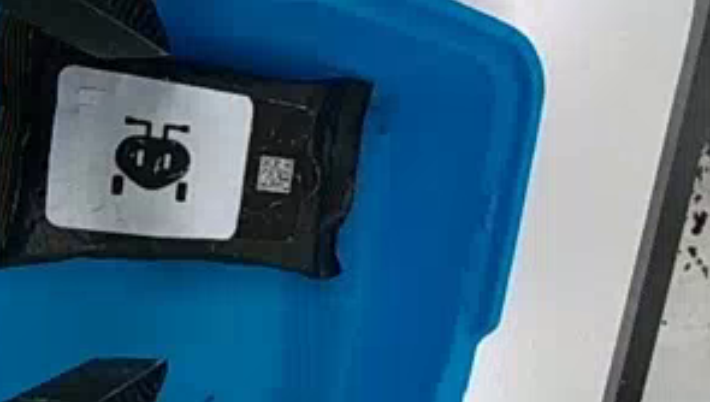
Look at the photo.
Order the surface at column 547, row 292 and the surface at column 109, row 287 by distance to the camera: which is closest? The surface at column 109, row 287
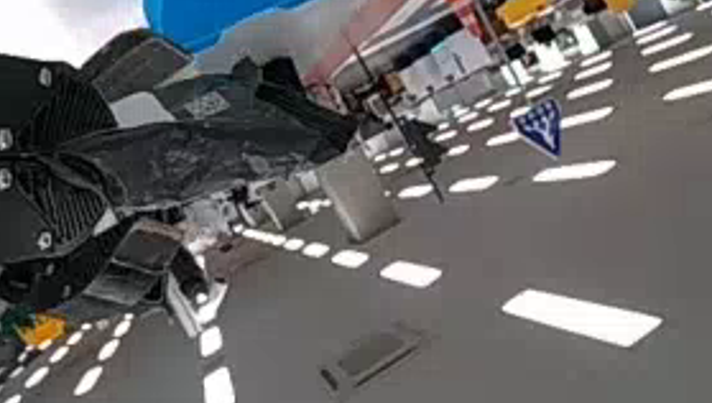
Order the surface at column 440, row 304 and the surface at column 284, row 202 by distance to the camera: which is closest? The surface at column 440, row 304
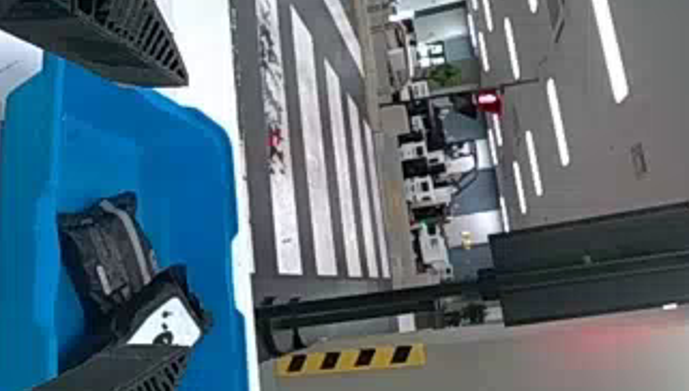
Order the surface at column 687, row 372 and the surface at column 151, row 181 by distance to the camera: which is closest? The surface at column 151, row 181
